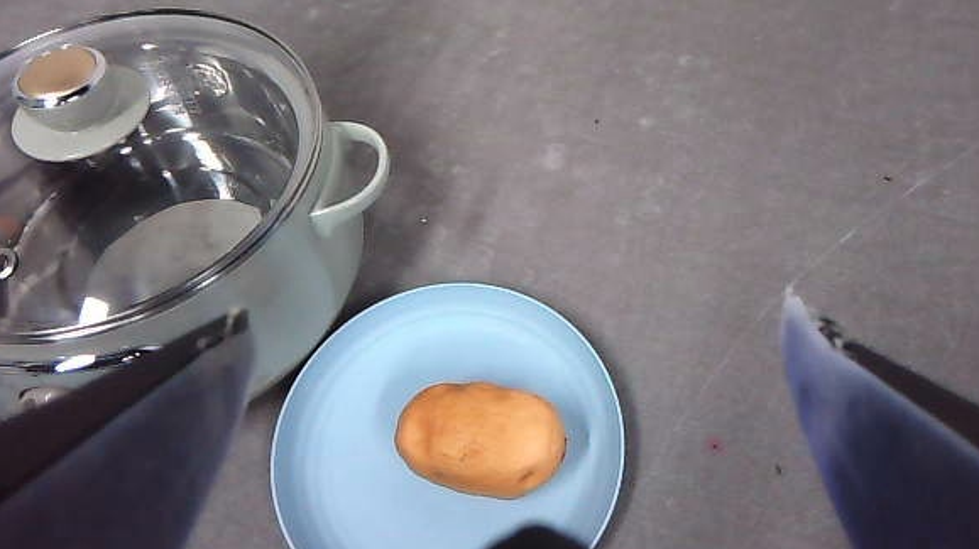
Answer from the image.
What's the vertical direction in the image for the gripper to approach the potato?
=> down
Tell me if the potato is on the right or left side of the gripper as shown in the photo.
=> left
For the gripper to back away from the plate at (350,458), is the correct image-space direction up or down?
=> up
